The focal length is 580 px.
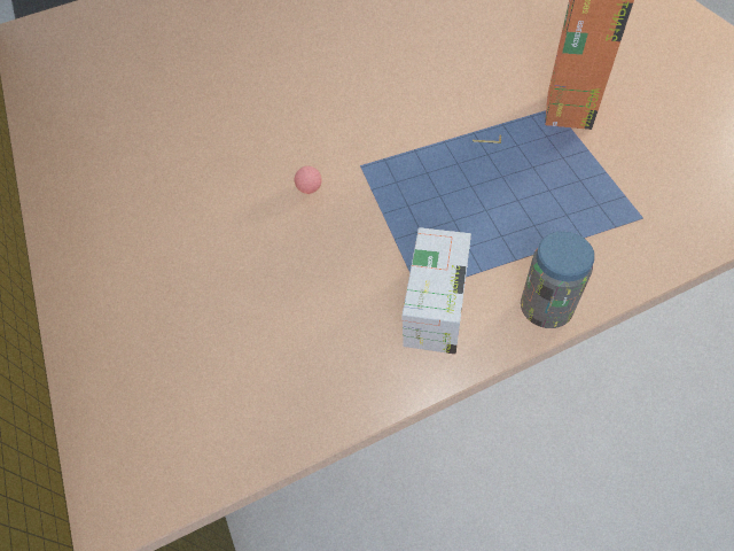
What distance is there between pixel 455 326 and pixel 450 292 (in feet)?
0.13

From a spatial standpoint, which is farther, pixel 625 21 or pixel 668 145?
pixel 668 145

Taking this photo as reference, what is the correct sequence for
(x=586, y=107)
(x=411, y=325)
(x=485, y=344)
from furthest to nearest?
(x=586, y=107) > (x=485, y=344) > (x=411, y=325)

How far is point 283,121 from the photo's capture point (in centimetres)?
94.4

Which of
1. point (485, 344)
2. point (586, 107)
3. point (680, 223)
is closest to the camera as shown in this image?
point (485, 344)

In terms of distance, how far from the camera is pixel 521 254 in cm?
76.3

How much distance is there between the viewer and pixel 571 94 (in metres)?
0.84

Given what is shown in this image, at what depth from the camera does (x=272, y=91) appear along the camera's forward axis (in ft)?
3.24

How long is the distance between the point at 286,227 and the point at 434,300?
10.84 inches

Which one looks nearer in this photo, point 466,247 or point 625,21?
point 466,247

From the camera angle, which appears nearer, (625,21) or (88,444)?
(88,444)

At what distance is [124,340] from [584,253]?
564 millimetres

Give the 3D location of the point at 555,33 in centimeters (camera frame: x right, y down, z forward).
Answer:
(33.3, -42.6, 102.0)

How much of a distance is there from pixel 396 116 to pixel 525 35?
0.998 ft

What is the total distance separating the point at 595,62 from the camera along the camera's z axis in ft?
2.58

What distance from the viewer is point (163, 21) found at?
113.2cm

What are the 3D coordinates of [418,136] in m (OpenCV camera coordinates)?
(0.080, -0.218, 0.903)

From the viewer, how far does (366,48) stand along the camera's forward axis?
1.04m

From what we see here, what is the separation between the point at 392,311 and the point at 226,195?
1.053 ft

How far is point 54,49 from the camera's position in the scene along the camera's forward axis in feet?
3.62

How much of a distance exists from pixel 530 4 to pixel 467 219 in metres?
0.53

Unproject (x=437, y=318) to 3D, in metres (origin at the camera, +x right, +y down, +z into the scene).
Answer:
(0.077, 0.047, 0.630)

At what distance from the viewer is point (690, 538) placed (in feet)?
4.17
